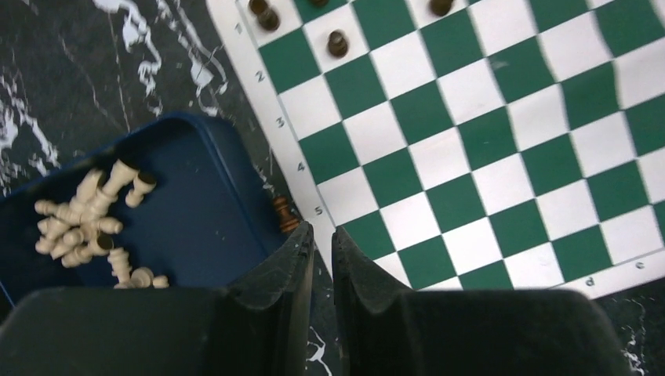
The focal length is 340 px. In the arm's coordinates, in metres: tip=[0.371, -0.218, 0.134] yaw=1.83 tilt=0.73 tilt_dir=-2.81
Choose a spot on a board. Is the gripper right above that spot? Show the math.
Board: pixel (467, 140)
Where the gripper would land: (332, 192)
Error right in the picture ≈ 0.099 m
Error up in the picture ≈ 0.040 m
Picture right, in the arm's axes = (cos(yaw), sin(yaw)) = (cos(1.83), sin(1.83)) = (-0.256, 0.967)
Picture up, in the arm's axes = (-sin(yaw), cos(yaw)) = (-0.967, -0.256)
Move = error right × picture right + error up × picture up = 0.099 × (-0.256, 0.967) + 0.040 × (-0.967, -0.256) = (-0.064, 0.085) m
New position = tip + move = (0.371, -0.218) + (-0.064, 0.085) = (0.307, -0.133) m
Distance to move = √((-0.064)² + 0.085²) = 0.106 m
Lined up (within 0.02 m)? 0.106 ≥ 0.02, so no
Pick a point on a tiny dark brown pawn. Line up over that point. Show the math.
Tiny dark brown pawn: pixel (338, 45)
Where the gripper would land: (332, 192)
Error right in the picture ≈ 0.004 m
Error up in the picture ≈ 0.104 m
Picture right, in the arm's axes = (cos(yaw), sin(yaw)) = (cos(1.83), sin(1.83)) = (-0.256, 0.967)
Picture up, in the arm's axes = (-sin(yaw), cos(yaw)) = (-0.967, -0.256)
Move = error right × picture right + error up × picture up = 0.004 × (-0.256, 0.967) + 0.104 × (-0.967, -0.256) = (-0.102, -0.023) m
New position = tip + move = (0.371, -0.218) + (-0.102, -0.023) = (0.269, -0.241) m
Distance to move = √((-0.102)² + (-0.023)²) = 0.105 m
Lined up to begin with (within 0.02 m)? 0.105 ≥ 0.02, so no
